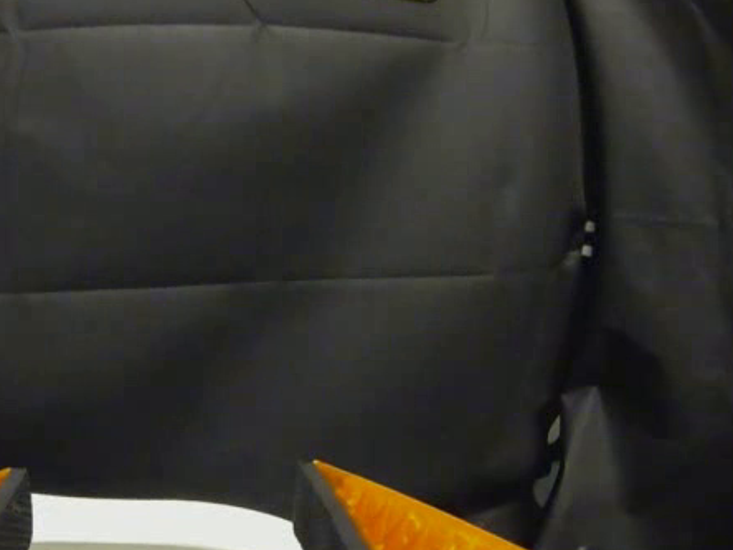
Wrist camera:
The range from the camera to the point at (172, 141) is 61.4 centimeters.
The range from the camera to the point at (345, 159) is 71.1 centimeters.
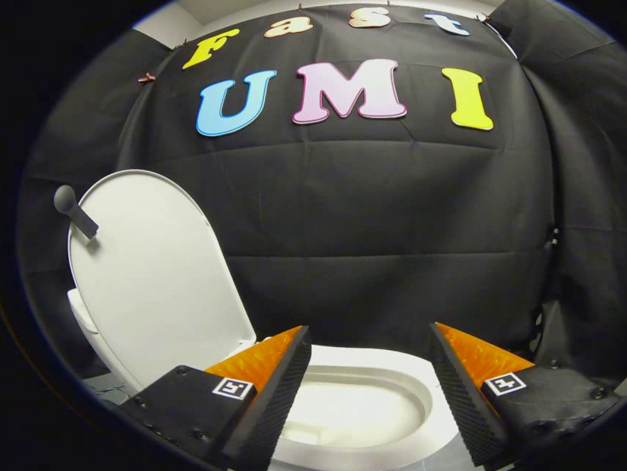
The range from the camera to the point at (454, 114) is 57.8 centimeters.
The range from the camera to the point at (267, 84) is 68.0 centimeters.
